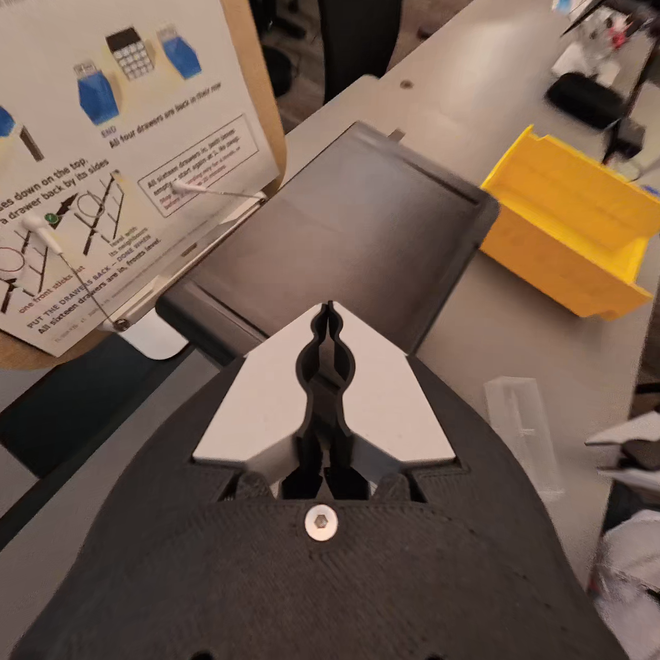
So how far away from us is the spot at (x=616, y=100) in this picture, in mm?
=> It's roughly 727 mm from the lens.
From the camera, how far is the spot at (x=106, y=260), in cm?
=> Roughly 22.7 cm from the viewpoint.
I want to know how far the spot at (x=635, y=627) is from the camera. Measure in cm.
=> That's 35.6 cm.
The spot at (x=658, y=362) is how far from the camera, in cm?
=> Roughly 129.7 cm from the viewpoint.
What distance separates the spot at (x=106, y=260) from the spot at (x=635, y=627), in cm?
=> Estimated: 73.6 cm.
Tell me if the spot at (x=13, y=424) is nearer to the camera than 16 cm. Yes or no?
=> no
